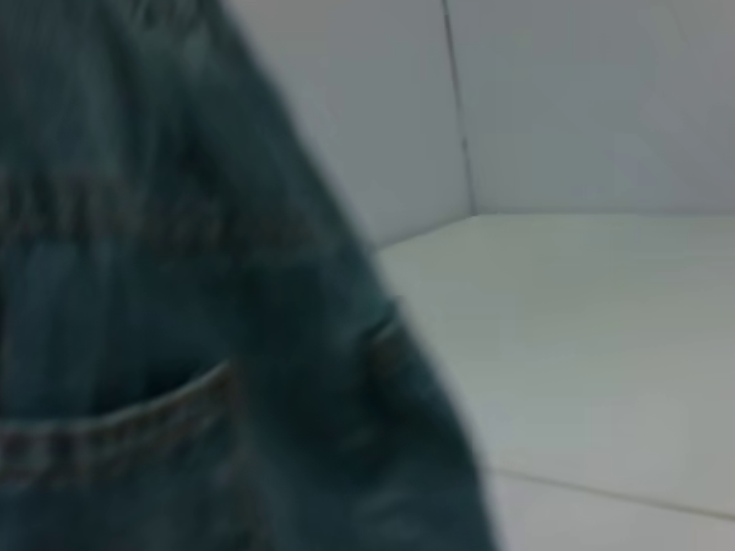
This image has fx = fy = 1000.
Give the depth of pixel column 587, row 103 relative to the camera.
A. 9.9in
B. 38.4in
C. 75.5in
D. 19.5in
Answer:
B
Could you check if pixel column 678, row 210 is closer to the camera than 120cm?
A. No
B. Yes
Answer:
B
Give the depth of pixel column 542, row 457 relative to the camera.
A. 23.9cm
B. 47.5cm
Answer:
B
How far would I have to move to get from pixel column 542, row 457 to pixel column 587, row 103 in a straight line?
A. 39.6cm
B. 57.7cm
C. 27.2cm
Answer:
B
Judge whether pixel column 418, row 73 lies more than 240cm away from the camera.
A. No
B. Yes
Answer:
A
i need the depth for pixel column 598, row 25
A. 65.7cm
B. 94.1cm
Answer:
B
